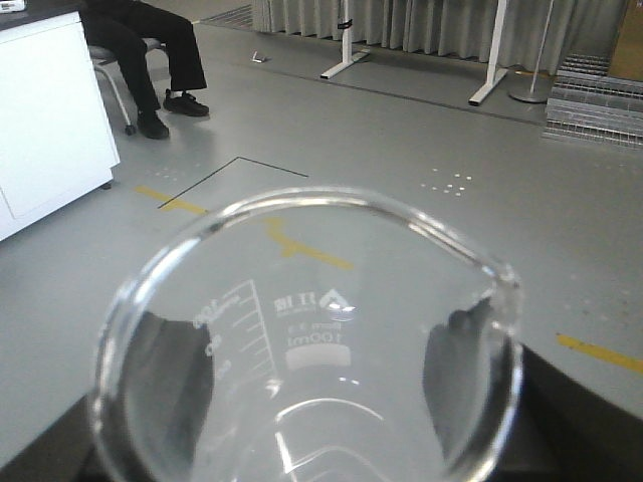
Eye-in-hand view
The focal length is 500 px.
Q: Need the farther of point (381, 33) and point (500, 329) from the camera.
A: point (381, 33)
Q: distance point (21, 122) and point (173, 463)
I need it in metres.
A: 2.1
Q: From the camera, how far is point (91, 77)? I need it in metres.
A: 2.0
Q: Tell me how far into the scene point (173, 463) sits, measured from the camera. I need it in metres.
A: 0.1
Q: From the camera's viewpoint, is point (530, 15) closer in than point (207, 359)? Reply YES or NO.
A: NO
